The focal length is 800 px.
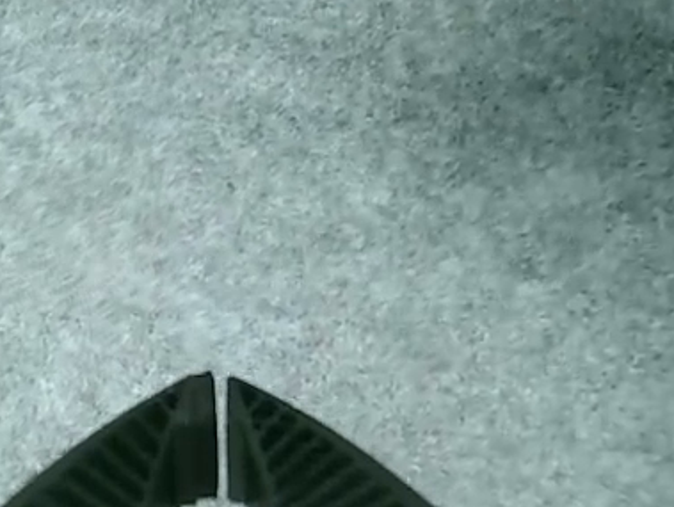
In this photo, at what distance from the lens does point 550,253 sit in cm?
21.9

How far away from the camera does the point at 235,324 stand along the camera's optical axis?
22.8cm

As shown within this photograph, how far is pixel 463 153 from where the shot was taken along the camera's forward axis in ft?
0.705

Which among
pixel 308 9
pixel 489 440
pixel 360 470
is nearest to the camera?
pixel 360 470

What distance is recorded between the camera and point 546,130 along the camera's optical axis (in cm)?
21.3

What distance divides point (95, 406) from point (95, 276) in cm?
4.0

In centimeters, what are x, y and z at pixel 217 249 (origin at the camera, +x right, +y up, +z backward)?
(-3.4, 0.1, -22.4)

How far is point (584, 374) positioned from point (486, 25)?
0.097m

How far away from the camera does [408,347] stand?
22.7 cm

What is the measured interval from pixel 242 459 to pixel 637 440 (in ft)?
0.490

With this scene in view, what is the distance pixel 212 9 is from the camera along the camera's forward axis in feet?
0.687

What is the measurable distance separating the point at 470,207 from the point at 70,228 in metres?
0.112

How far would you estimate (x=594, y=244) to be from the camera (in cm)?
21.8

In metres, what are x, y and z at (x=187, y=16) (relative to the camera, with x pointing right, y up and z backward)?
(-0.039, 0.063, -0.210)

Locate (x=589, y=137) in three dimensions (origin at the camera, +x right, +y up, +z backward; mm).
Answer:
(64, 30, -213)

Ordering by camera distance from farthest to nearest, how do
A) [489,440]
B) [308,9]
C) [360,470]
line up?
[489,440] > [308,9] > [360,470]

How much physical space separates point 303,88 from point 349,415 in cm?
9.3

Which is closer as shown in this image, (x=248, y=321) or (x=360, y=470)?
(x=360, y=470)

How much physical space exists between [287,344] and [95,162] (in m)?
0.075

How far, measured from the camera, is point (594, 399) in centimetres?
22.7

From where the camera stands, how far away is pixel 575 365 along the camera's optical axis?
225mm

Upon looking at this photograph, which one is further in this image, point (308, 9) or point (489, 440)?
point (489, 440)

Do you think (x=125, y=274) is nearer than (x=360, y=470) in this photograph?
No
